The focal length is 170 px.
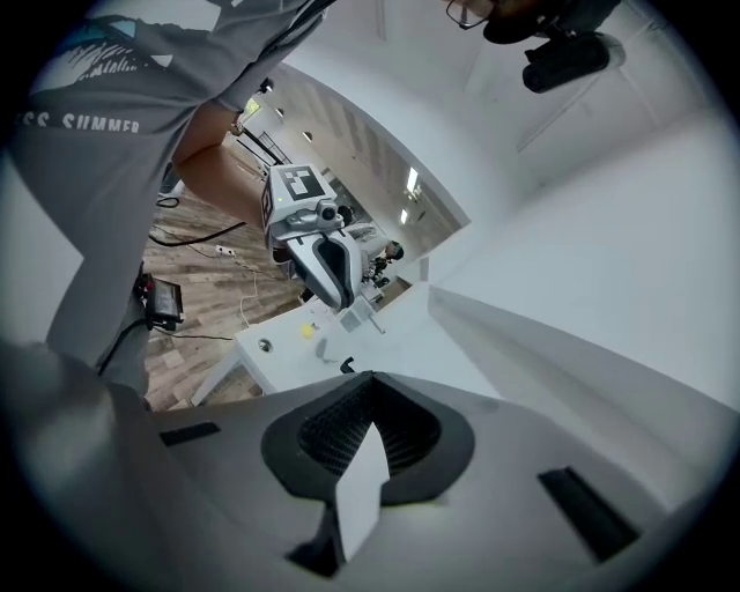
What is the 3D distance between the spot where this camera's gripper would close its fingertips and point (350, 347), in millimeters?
1122

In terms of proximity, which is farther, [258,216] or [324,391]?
[258,216]

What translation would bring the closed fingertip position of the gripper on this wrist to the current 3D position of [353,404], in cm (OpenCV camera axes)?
(-0.5, 0.9, -2.0)

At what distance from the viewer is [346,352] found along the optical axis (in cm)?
107.6

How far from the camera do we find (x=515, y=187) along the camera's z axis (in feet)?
4.180

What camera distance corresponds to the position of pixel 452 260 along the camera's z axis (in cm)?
128.4

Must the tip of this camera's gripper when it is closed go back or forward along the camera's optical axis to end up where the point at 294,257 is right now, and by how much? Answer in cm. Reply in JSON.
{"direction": "forward", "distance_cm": 8.8}

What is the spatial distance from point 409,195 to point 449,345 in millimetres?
3916

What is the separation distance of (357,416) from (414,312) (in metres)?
1.308

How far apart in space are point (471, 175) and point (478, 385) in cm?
170.1

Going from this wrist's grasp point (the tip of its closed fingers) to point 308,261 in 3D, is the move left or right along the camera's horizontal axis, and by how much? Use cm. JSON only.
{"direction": "left", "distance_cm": 7.0}

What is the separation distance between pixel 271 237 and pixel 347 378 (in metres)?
0.205

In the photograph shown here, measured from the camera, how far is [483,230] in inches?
49.79

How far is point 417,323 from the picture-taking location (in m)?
1.238

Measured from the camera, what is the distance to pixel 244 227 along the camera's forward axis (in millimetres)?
2216

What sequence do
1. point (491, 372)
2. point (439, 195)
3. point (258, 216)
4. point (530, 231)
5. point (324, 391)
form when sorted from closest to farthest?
point (324, 391), point (258, 216), point (491, 372), point (530, 231), point (439, 195)

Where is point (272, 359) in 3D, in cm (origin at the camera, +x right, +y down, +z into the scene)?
(-38.8, 25.8, 58.6)

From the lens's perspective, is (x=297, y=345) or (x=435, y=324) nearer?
(x=297, y=345)

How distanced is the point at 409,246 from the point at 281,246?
6.275 m

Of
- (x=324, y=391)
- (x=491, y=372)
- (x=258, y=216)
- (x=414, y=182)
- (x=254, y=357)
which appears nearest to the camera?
(x=324, y=391)

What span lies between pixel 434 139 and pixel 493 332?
69.01 inches

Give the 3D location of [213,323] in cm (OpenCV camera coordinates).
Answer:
(-127.1, 25.3, 108.3)

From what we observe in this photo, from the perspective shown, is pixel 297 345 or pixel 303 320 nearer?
pixel 297 345

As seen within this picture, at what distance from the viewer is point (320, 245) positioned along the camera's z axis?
216 mm

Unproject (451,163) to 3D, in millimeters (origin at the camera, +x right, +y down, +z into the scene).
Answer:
(696, -1158, 1311)

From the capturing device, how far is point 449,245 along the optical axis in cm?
129.1

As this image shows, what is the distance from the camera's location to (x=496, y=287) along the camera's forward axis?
0.545 m
